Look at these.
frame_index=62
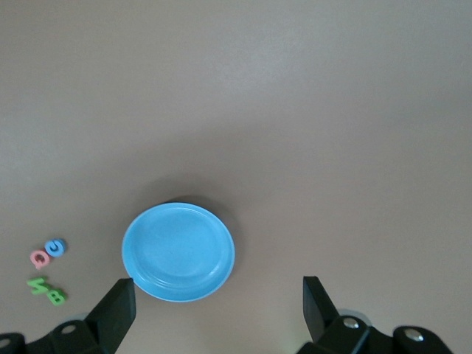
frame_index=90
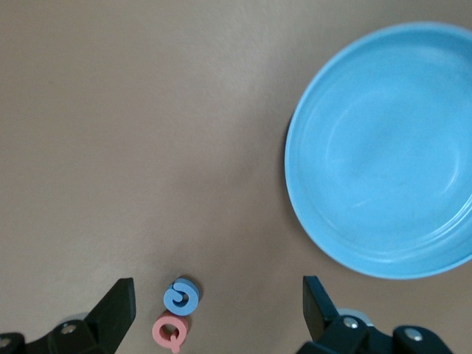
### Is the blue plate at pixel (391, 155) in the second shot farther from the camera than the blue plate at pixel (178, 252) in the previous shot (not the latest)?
nope

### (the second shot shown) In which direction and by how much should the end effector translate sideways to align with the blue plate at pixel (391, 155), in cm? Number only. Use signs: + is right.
+14.4

